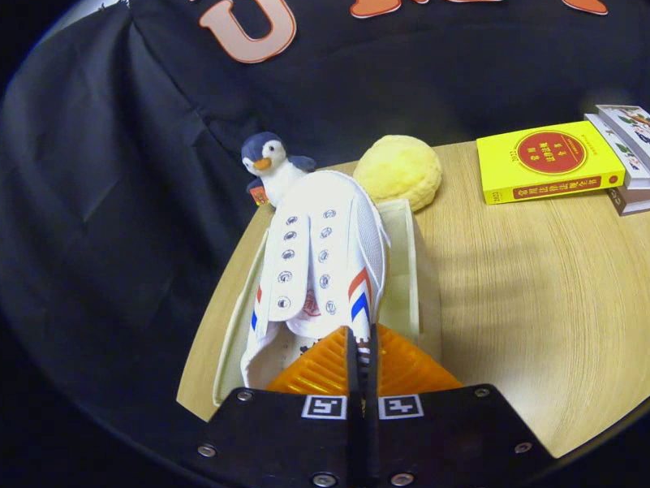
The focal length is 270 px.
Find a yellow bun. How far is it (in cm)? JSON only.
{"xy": [399, 170], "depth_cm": 40.6}
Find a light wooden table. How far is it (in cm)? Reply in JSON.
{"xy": [564, 295], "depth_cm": 25.9}
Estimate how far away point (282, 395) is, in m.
0.066
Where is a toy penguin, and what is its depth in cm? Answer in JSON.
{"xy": [272, 165], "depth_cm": 50.4}
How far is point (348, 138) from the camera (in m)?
0.734
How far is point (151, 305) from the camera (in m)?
0.615
